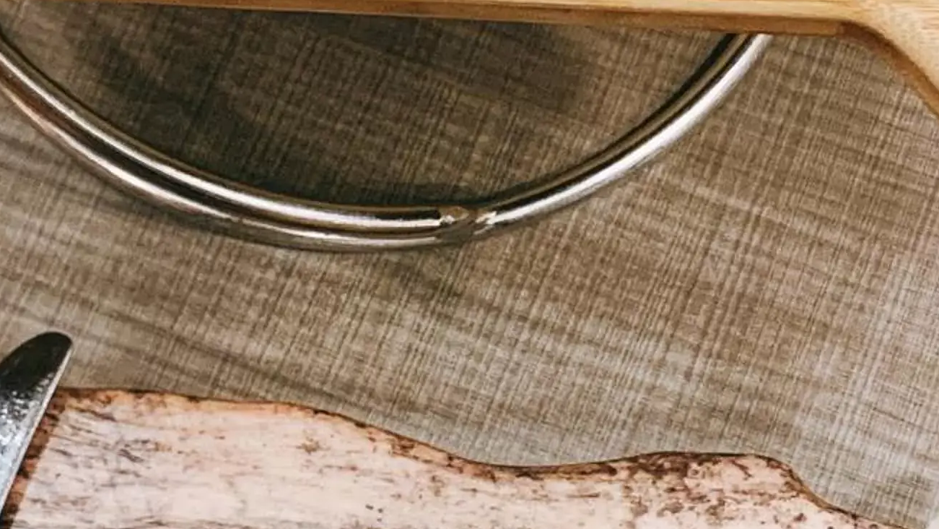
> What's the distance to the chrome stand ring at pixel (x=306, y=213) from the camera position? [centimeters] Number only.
61.7
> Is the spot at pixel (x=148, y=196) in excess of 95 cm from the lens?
No.
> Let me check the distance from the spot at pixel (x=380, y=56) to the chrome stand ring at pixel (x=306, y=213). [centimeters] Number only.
5.9
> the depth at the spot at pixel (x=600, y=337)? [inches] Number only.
24.7
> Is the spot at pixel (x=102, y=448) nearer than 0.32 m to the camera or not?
No.
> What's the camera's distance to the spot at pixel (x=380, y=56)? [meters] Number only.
0.653
